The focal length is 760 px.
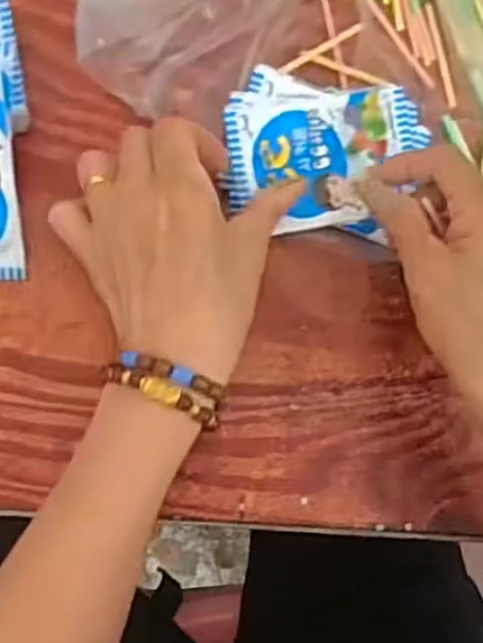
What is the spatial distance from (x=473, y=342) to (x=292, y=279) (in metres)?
0.11

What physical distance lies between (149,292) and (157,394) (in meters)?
0.05

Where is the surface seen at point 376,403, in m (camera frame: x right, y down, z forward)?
(0.076, 0.047, 0.422)

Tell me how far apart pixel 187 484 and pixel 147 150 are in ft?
0.57

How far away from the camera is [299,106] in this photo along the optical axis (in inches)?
16.53

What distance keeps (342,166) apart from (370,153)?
0.02 m

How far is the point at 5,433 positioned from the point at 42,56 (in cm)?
20.7

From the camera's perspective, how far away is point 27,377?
403mm

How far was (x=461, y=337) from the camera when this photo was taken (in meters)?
0.35

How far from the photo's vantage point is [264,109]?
416mm

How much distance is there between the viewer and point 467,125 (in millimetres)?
451

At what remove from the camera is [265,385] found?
41.5 centimetres

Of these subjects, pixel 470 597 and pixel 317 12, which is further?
pixel 470 597

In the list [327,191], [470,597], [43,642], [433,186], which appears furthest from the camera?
[470,597]

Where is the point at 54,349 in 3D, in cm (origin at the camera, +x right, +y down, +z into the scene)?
(-10.0, 1.6, 40.8)

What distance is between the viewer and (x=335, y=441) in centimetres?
41.6

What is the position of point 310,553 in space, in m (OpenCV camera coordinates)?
(0.050, 0.169, 0.536)

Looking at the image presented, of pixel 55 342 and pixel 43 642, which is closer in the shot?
pixel 43 642

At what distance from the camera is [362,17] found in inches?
17.85

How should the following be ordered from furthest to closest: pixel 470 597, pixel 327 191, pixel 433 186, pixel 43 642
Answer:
pixel 470 597 → pixel 327 191 → pixel 433 186 → pixel 43 642

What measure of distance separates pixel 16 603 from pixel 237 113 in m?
0.26

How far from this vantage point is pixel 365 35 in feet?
1.48
